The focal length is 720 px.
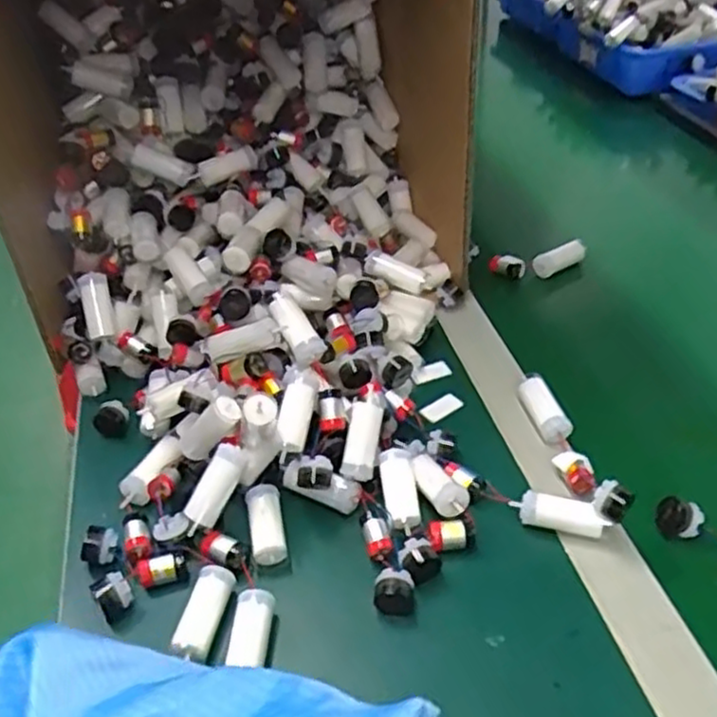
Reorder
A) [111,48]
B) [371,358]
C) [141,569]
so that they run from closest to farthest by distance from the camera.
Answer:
[141,569] < [371,358] < [111,48]

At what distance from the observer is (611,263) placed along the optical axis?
104.1cm

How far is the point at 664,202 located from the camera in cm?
95.8

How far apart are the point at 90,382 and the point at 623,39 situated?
0.824 m

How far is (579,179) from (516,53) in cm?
39.2

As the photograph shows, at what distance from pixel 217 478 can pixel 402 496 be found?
113 millimetres

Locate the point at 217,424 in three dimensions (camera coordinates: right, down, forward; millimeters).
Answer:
(-87, 41, 449)

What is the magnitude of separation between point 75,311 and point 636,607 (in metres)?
0.449

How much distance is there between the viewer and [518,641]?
1.290 feet

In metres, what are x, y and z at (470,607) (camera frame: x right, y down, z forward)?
(0.063, 0.140, 0.407)

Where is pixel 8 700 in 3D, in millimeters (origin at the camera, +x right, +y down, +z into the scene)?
(-135, 131, 278)

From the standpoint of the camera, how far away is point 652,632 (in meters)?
0.396

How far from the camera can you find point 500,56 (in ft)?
4.395

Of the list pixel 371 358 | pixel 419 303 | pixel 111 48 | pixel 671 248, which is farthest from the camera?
pixel 671 248

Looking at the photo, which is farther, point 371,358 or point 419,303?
point 419,303

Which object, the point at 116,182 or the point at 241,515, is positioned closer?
the point at 241,515

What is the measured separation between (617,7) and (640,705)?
2.992 feet

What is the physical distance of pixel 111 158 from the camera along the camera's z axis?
588 millimetres

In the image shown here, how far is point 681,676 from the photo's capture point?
0.379m

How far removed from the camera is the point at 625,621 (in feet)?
1.314

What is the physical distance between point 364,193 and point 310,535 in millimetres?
311

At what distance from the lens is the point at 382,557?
427 mm
